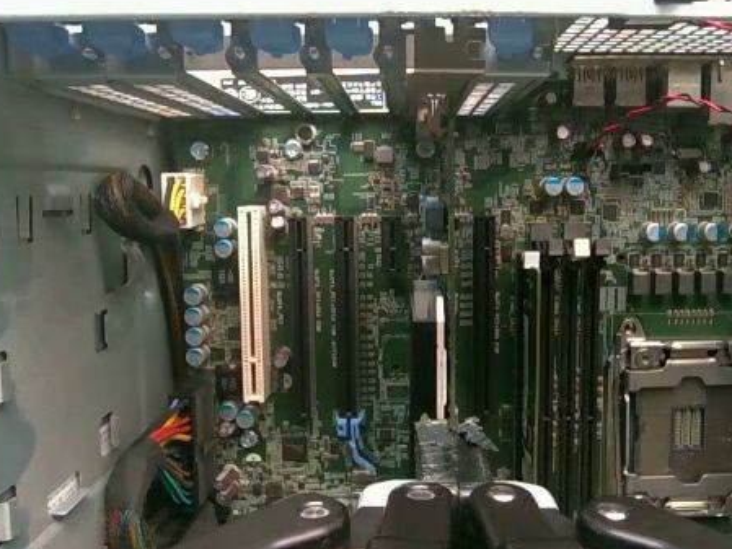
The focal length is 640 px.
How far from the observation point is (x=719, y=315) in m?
0.28

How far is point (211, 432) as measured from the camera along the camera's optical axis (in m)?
0.29

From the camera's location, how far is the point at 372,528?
10.3cm

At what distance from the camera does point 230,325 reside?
0.30 meters

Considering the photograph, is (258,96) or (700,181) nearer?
(258,96)

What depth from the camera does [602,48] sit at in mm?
230

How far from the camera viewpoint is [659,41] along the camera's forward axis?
0.22m

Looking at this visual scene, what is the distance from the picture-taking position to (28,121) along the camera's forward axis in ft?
0.64

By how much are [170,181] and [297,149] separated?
0.06 m

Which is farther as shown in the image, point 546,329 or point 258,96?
point 546,329

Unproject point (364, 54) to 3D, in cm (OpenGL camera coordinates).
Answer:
(0.0, 5.9, -16.9)

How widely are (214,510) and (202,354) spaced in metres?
0.07

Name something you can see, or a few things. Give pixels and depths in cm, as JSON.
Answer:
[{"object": "CPU socket", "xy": [685, 426], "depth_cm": 28.8}, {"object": "motherboard", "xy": [664, 222], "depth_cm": 27.9}, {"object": "gpu", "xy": [437, 349], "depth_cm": 21.7}]

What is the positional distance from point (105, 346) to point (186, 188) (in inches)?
2.77

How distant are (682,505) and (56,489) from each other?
10.22 inches

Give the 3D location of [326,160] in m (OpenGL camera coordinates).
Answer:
(-0.017, 0.051, -0.286)

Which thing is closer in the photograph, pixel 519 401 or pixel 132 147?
pixel 132 147

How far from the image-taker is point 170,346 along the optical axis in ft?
0.98
